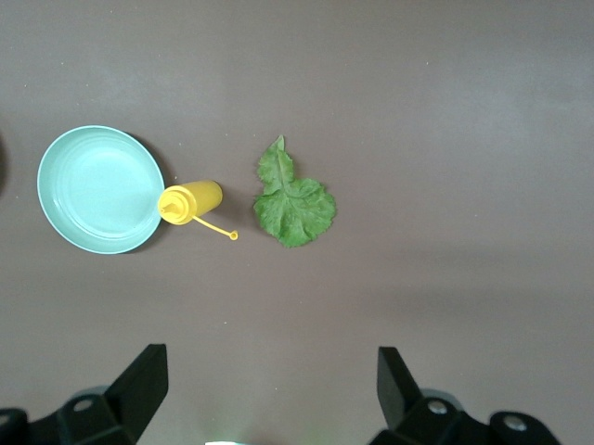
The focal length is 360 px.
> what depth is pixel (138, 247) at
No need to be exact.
Pixel (138, 247) sits about 59 centimeters away.
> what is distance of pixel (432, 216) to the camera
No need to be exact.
Somewhere near 57 centimeters.
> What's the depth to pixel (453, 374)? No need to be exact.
The depth is 62 centimeters.
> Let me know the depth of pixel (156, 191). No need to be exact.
It's 56 centimeters away.
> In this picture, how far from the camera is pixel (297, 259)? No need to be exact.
I'd estimate 59 centimeters.
